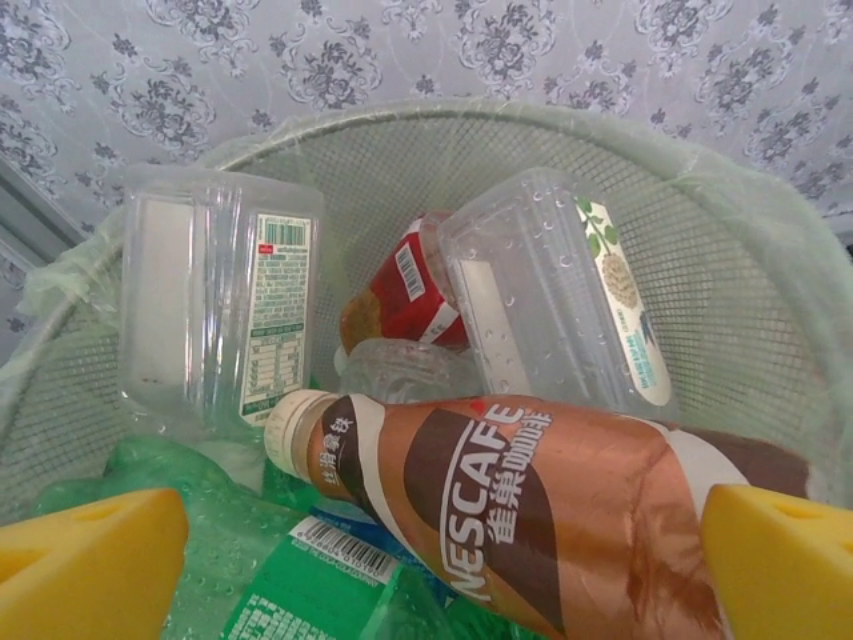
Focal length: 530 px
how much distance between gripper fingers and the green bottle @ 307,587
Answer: The fingertips are 6.3 centimeters from the green bottle @ 307,587.
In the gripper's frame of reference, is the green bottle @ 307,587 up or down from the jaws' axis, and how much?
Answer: The up/down move of the end effector in its own frame that lines it up with the green bottle @ 307,587 is 4.8 centimeters down.
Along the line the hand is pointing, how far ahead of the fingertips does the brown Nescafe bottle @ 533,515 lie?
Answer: That'd be 1.5 centimeters.
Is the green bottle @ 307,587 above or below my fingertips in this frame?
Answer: In the frame, the green bottle @ 307,587 is below the fingertips.
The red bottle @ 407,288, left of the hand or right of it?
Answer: Confirmed: left.
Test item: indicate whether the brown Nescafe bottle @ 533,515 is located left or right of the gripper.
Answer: For the brown Nescafe bottle @ 533,515, it's right.
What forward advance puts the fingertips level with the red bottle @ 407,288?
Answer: Close to 14.8 centimeters.
